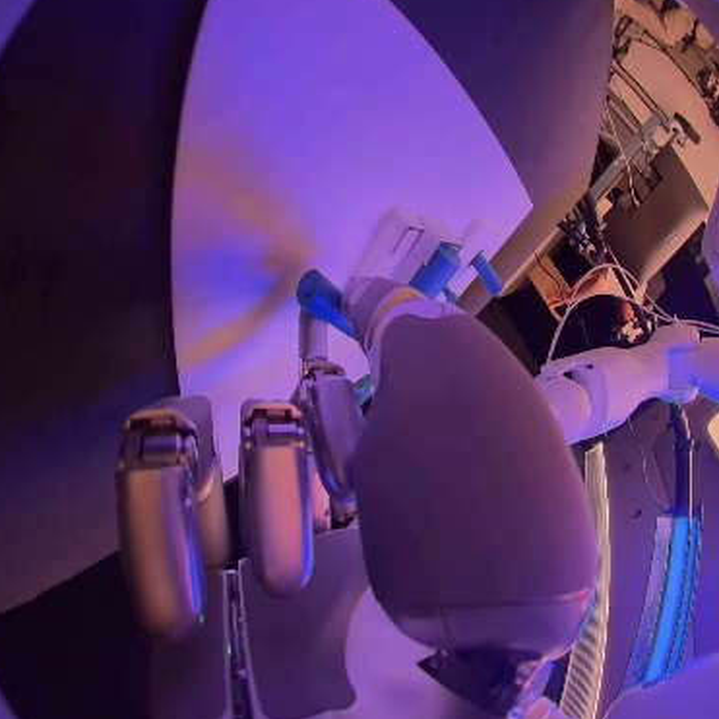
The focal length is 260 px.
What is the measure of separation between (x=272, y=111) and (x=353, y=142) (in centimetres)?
3.8

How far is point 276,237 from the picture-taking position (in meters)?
0.11

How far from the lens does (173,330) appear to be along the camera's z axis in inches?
3.99

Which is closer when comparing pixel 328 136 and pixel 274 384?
pixel 328 136

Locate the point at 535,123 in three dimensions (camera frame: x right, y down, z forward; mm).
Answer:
(140, -156, 149)

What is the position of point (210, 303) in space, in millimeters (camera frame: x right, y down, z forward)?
(-67, -21, 106)

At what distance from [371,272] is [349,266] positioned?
0.048 feet

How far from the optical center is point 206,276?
0.10 meters

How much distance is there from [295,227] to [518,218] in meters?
0.31

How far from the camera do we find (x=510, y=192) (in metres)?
0.21

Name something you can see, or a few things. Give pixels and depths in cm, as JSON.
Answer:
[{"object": "board", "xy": [320, 125], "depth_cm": 8.0}]

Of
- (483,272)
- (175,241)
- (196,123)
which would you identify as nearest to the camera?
(196,123)

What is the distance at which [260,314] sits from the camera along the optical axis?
13.5 cm

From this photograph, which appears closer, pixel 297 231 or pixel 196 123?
pixel 196 123

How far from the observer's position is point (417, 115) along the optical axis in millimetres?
98

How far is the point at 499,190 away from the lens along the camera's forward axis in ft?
0.64

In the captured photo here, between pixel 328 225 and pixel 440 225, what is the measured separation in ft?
0.33

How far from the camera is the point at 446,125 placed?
0.365 ft
